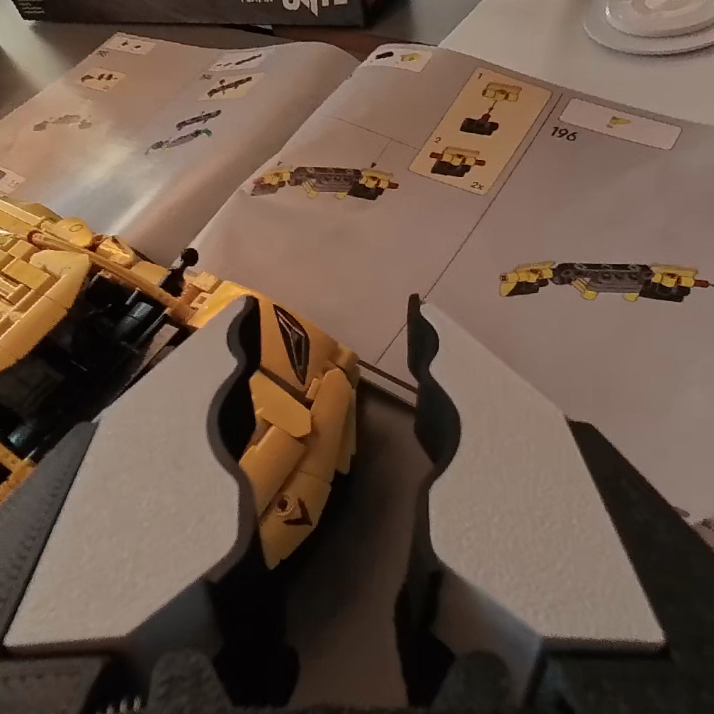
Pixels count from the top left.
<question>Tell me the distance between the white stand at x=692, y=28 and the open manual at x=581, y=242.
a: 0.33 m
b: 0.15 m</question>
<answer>b: 0.15 m</answer>
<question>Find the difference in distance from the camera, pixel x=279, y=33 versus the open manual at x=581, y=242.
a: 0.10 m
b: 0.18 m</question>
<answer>b: 0.18 m</answer>
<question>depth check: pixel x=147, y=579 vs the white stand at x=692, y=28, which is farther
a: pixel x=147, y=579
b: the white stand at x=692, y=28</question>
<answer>b: the white stand at x=692, y=28</answer>
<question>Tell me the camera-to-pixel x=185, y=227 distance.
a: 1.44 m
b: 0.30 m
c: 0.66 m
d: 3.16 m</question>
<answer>b: 0.30 m</answer>
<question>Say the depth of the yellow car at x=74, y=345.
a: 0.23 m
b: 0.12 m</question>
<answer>a: 0.23 m</answer>
